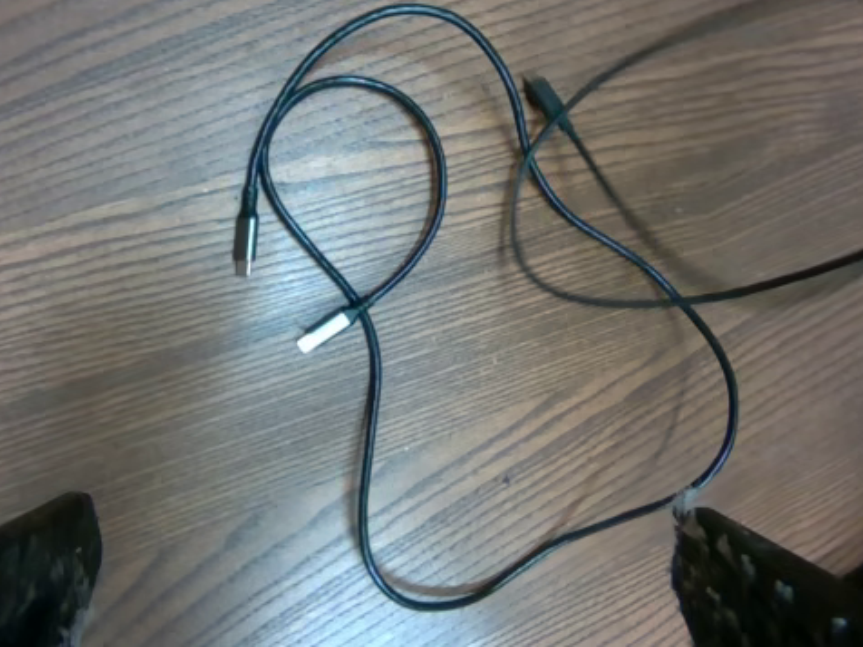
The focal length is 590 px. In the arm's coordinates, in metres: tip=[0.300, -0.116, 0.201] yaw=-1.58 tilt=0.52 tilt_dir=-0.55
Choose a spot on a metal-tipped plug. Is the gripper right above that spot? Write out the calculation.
Metal-tipped plug: at (330, 327)
Going straight down, the gripper lands at: (277, 379)
Offset right in the image ≈ 0.026 m
Offset up in the image ≈ 0.027 m
Image right, in the arm's axes = (cos(yaw), sin(yaw)) = (cos(-1.58), sin(-1.58)) = (-0.009, -1.000)
Image up, in the arm's axes = (-sin(yaw), cos(yaw)) = (1.000, -0.009)
Move = offset right × image right + offset up × image up = 0.026 × (-0.009, -1.000) + 0.027 × (1.000, -0.009) = (0.027, -0.026) m
New position = tip + move = (0.300, -0.116) + (0.027, -0.026) = (0.327, -0.142) m
Length of the move = √(0.027² + (-0.026)²) = 0.037 m
Lined up (within 0.02 m)? 0.037 ≥ 0.02, so no
